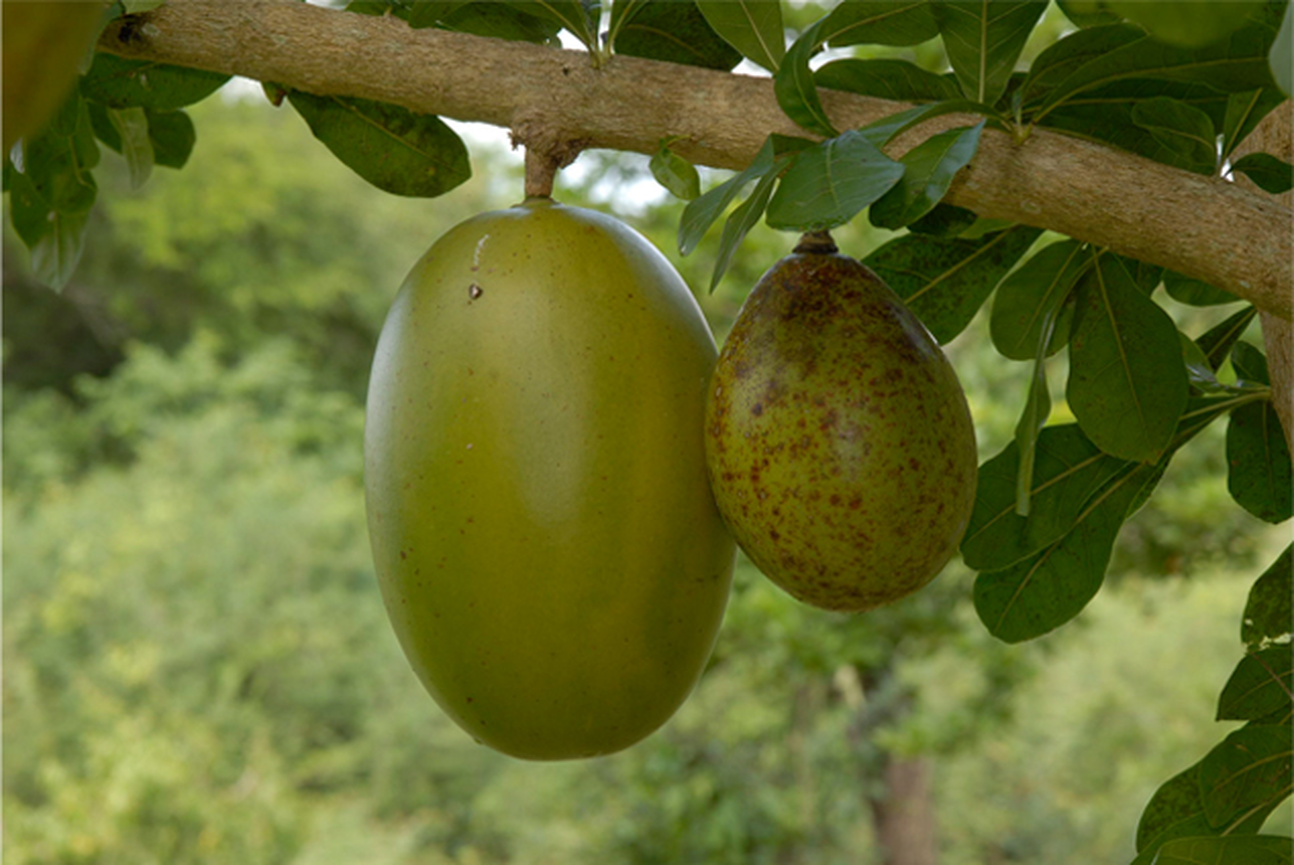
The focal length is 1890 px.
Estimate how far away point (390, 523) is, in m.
0.812
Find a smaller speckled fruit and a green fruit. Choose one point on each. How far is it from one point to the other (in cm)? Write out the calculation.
Smaller speckled fruit: at (837, 437), depth ≈ 74.0 cm
Green fruit: at (545, 480), depth ≈ 78.3 cm
Difference in the image plane ≈ 11.8 cm
Depth difference = 78.3 − 74.0 = 4.3 cm
Total distance = √(difference in the image plane² + depth difference²) = √(11.8² + 4.3²) = 12.6 cm
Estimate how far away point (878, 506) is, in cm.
74.4
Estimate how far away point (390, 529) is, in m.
0.812
